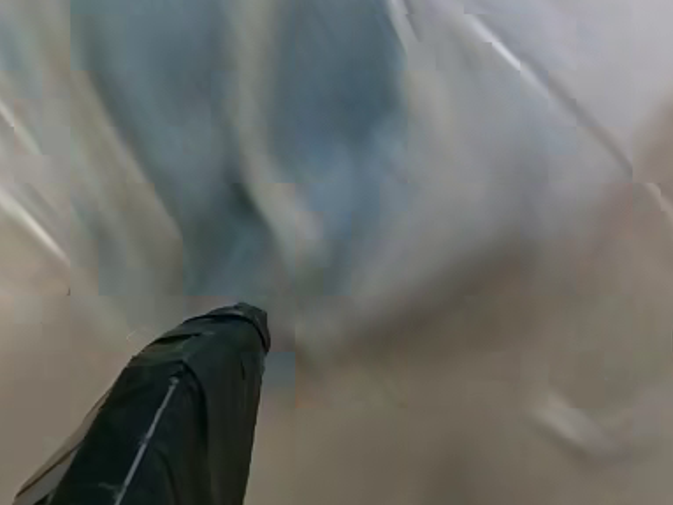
The camera depth at pixel 482,361 is 13.9 cm.
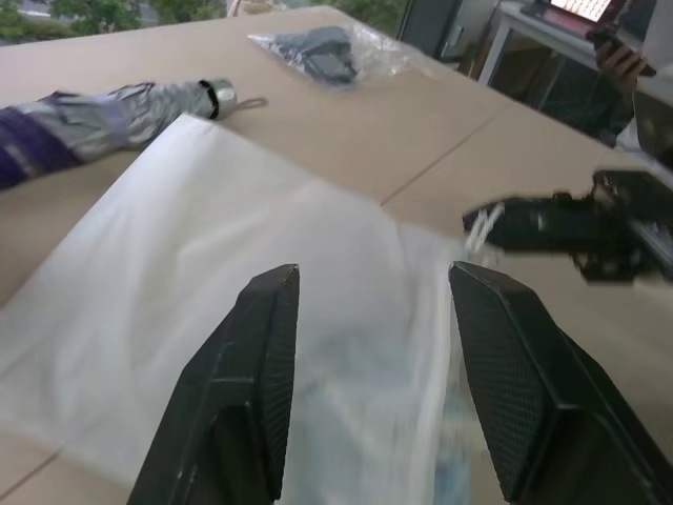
The camera depth at pixel 115,259 is 25.0 cm.
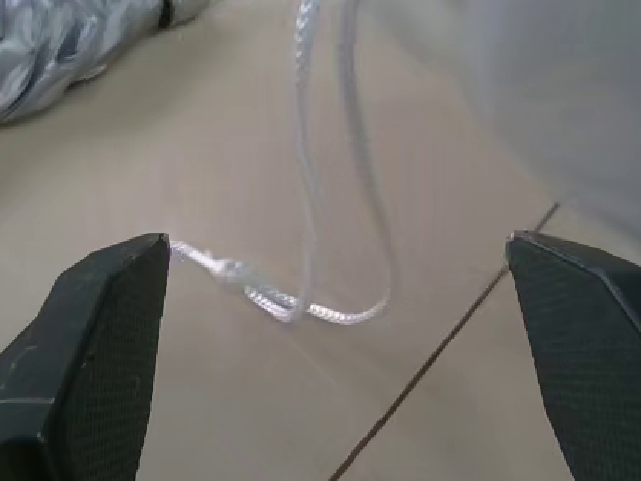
The camera depth at pixel 612,438 is 7.4 cm.
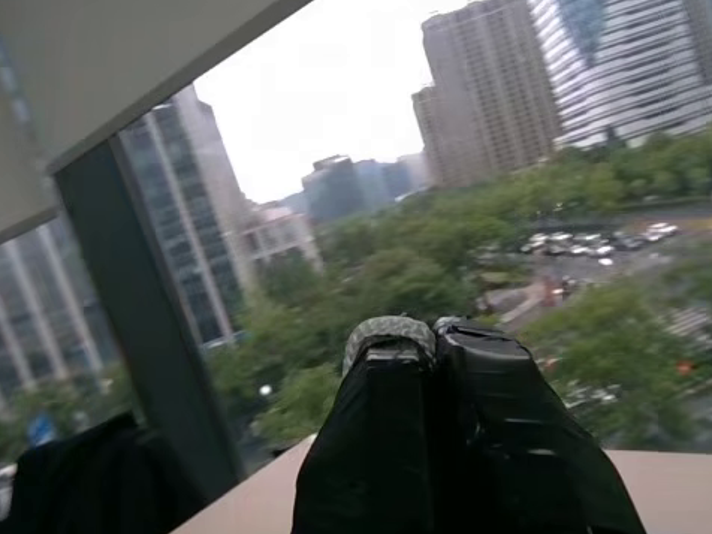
The camera depth at pixel 383,350 is 8.2 cm.
